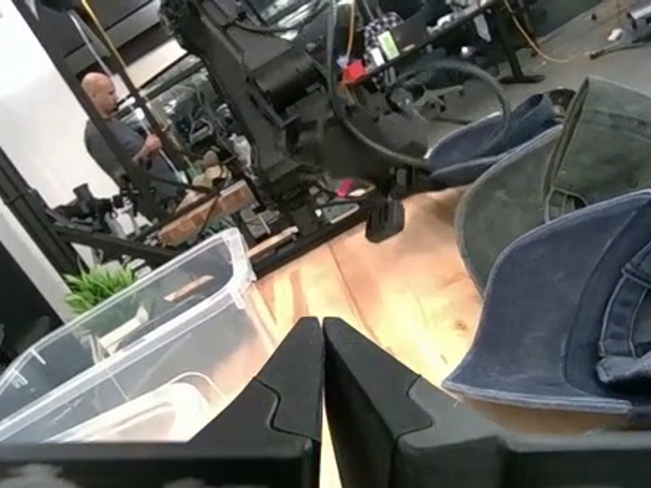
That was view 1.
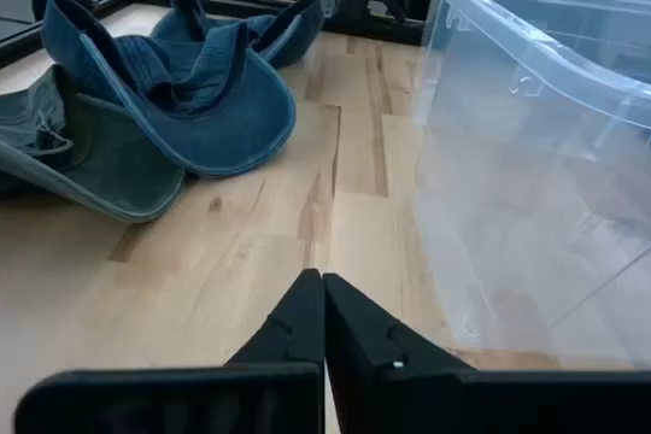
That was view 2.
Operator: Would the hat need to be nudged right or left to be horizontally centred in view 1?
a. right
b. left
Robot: b.
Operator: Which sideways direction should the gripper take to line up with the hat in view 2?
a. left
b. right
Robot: a.
